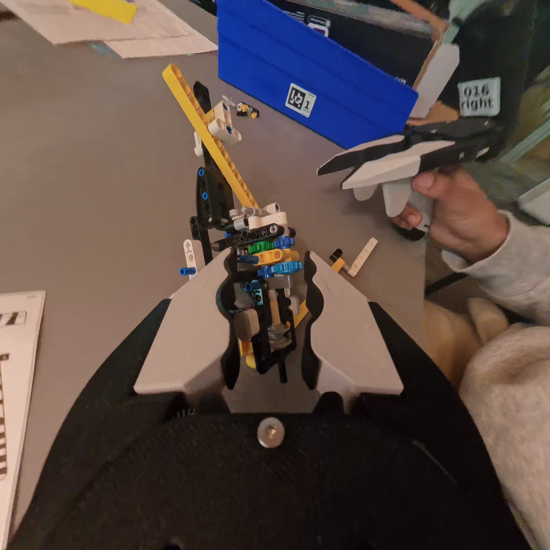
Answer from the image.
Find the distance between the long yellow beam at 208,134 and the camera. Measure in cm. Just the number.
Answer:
14.9
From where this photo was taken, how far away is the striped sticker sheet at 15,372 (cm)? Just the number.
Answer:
12.9
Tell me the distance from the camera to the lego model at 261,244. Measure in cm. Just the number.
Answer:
14.7
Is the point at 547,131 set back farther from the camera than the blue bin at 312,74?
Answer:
Yes
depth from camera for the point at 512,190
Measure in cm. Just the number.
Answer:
245.3
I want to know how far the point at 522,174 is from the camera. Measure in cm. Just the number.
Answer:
278.1
